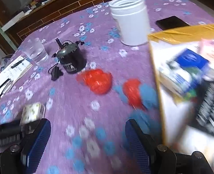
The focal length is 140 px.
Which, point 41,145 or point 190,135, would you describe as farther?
point 190,135

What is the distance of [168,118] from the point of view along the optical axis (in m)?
0.183

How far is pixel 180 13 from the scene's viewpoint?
34.7 cm

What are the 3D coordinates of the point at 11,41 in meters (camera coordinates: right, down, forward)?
(-1.220, -0.605, 1.385)

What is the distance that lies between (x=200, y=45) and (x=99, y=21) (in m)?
0.369

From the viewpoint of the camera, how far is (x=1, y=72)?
0.482 meters

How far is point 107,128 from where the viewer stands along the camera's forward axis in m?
0.210

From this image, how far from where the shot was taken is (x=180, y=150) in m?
0.127

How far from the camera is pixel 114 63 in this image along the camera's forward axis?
0.969ft

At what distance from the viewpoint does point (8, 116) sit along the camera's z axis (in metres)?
0.296

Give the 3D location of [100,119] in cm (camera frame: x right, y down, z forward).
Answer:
(-1.1, 5.5, 22.5)

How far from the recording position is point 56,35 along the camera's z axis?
1.763 ft

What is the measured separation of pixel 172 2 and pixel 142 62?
1.206 ft

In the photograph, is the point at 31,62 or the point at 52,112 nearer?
the point at 52,112

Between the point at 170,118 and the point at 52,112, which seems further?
the point at 52,112

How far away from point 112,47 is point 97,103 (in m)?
0.155

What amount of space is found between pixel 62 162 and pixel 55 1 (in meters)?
1.243
